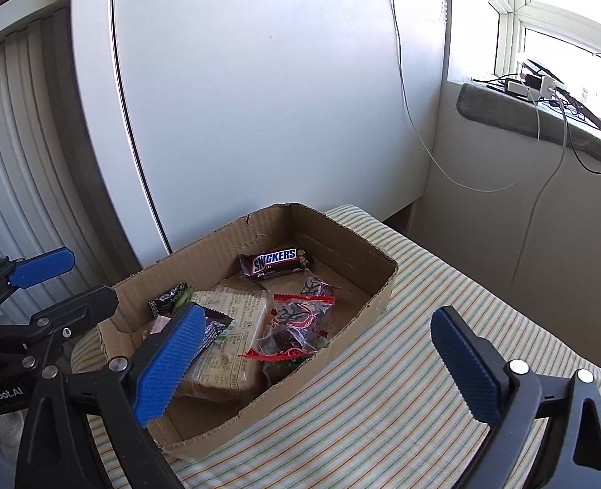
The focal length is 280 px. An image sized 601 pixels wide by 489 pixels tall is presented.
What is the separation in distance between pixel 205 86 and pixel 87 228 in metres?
0.28

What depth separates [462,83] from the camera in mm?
465

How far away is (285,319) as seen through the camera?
0.658 ft

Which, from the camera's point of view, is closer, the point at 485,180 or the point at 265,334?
the point at 265,334

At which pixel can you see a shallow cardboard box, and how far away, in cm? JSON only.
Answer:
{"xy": [372, 304], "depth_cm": 21.8}

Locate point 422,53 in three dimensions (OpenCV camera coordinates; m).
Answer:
(0.234, -0.367, 0.408)

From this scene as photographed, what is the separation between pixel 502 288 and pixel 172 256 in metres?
0.71

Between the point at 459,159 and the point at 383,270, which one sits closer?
the point at 383,270

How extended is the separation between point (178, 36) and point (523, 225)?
0.69 meters

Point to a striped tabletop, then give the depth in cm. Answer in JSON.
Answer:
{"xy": [395, 364], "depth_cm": 23.1}

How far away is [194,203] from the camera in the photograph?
11.97 inches

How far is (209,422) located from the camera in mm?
188

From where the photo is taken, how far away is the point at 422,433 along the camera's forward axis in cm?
17.7

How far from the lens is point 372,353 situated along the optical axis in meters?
0.24

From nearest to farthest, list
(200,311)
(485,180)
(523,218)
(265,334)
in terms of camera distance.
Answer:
(200,311), (265,334), (523,218), (485,180)

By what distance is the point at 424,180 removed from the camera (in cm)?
65.3

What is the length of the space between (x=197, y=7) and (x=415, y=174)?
0.57 meters

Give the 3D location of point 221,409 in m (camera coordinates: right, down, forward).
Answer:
(-0.067, 0.138, 0.196)

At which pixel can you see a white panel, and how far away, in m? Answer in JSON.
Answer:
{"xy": [268, 100], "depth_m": 0.294}

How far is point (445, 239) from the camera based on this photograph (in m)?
0.67
